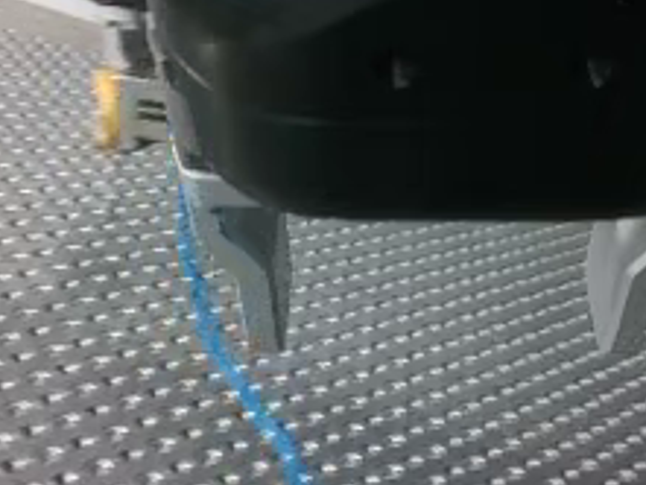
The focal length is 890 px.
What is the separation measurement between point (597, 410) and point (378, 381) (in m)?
0.128

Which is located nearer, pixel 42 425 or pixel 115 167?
pixel 42 425

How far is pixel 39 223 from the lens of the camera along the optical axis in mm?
492

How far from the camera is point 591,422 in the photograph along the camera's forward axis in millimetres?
470

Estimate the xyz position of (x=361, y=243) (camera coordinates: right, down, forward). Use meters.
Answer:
(0.024, 0.001, 0.564)

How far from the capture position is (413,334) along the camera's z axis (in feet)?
1.631

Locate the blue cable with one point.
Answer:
(249, 401)

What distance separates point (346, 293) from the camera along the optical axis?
0.513 metres

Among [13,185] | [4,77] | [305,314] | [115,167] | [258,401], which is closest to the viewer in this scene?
[258,401]

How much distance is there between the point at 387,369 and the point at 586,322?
165mm

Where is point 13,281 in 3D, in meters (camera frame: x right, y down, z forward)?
(-0.151, 0.020, 0.445)

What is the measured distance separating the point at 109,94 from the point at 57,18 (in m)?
0.474

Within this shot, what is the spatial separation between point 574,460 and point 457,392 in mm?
68

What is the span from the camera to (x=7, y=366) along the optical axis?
0.394 metres

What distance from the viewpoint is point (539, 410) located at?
1.527 feet

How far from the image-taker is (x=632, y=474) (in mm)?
441

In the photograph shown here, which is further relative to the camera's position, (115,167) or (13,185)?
(115,167)

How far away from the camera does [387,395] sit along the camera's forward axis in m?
0.443
